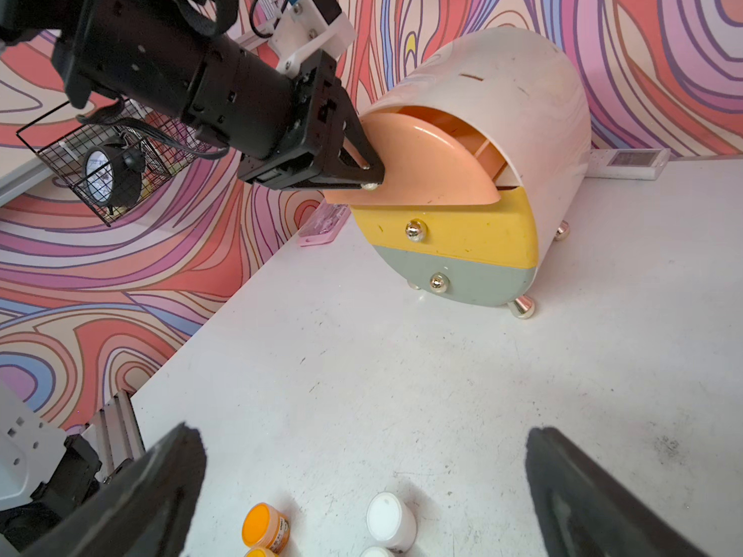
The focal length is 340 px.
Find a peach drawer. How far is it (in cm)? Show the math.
Pixel: (426, 163)
Opposite edges: (412, 116), (413, 205)
Size in the image = sqrt((413 - 412)^2 + (205 - 116)^2) = 89 px
Real size ≈ 7.6 cm
Depth = focal length * real size / size in the image = 340 * 7.6 / 89 = 29.0 cm
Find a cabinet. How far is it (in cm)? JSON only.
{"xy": [504, 84], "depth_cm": 28.8}
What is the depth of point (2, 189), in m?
0.513
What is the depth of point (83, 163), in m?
0.514
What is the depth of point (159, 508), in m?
0.071
